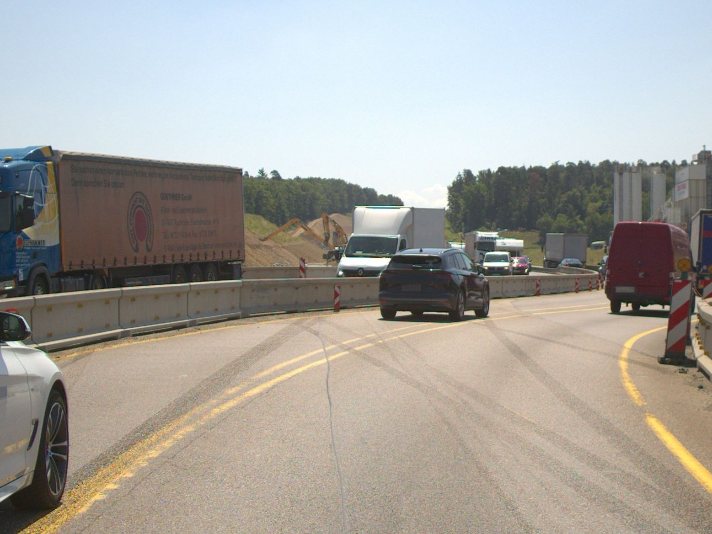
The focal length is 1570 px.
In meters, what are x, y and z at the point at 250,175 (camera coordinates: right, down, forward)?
(-3.36, -2.88, 50.00)

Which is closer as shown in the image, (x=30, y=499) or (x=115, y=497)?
(x=30, y=499)

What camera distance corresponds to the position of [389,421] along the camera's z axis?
13893 millimetres

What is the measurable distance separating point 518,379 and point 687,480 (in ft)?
26.4

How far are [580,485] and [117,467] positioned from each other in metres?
3.20

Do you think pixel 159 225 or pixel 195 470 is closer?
pixel 195 470

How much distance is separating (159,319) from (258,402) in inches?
453

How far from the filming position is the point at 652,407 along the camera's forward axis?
15761 millimetres

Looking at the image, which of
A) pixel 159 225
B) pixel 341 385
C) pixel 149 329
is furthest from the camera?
pixel 159 225

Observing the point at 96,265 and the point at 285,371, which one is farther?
the point at 96,265

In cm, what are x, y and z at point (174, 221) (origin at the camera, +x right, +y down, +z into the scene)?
(-508, -127, 4391)

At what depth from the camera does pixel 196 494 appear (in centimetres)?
971

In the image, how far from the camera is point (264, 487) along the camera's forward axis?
33.1 feet

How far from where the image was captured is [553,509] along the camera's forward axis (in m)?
9.42

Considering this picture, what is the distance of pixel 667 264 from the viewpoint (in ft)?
143

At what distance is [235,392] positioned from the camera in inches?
654

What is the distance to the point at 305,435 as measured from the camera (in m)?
12.8

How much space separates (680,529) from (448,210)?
46.6 metres

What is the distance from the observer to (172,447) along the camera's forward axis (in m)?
11.9

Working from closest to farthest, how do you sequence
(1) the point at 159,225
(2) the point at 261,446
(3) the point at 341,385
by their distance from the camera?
(2) the point at 261,446, (3) the point at 341,385, (1) the point at 159,225

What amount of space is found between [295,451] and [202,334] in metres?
15.1

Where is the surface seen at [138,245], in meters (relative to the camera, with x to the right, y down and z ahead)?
(-5.72, -0.57, 41.39)

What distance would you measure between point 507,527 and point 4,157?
100 ft
